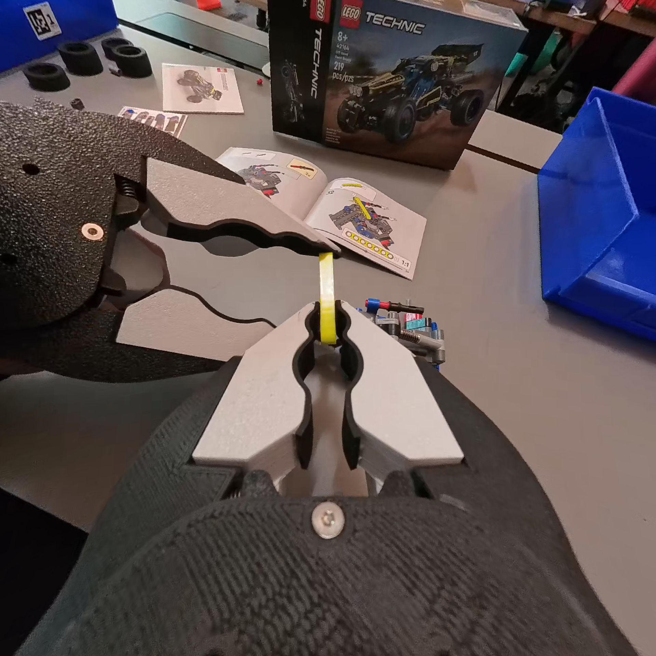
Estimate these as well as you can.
Prompt: How far from the camera would you say the spot at column 442, row 380 is in centimetres? Return JSON.
Response: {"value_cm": 8.5}

Prompt: Distance of the spot at column 385, row 421 from the lens in centimetres? Return JSON.
Response: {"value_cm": 7.2}

Prompt: If I'm looking through this camera, how far away is the spot at column 64, row 141 in centimetres? Return JSON.
Response: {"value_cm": 9.4}

